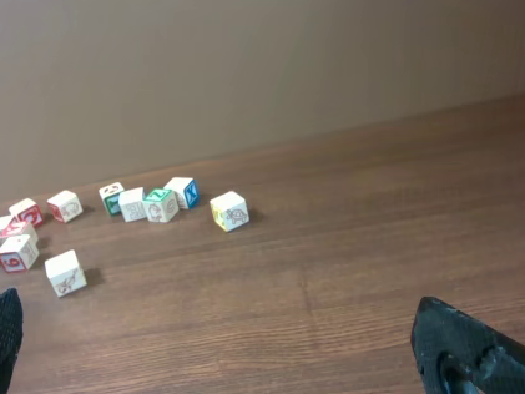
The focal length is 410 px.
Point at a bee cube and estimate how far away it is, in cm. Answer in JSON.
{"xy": [228, 205], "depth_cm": 44.6}
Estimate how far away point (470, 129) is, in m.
0.550
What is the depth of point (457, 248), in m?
0.354
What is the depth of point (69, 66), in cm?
56.9
